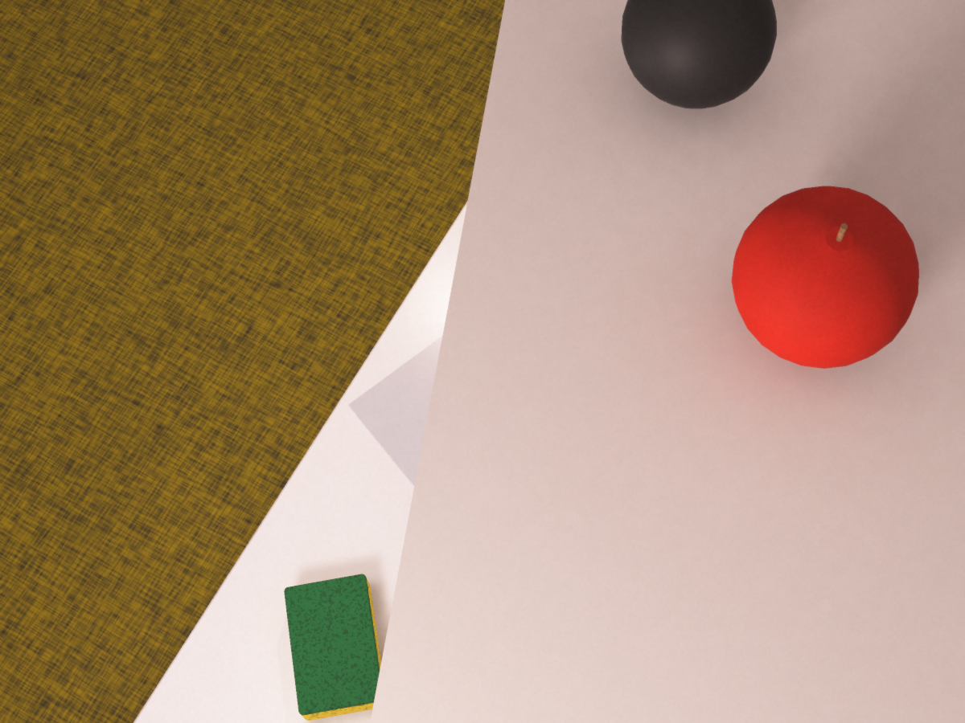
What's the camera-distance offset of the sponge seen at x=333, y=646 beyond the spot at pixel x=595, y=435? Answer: 0.64 meters
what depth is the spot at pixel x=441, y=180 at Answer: 2.16 meters
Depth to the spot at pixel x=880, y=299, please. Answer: 0.56 meters
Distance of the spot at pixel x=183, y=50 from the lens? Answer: 2.27 meters
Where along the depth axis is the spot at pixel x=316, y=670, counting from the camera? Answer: 1.24 meters
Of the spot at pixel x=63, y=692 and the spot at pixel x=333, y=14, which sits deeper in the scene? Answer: The spot at pixel x=333, y=14
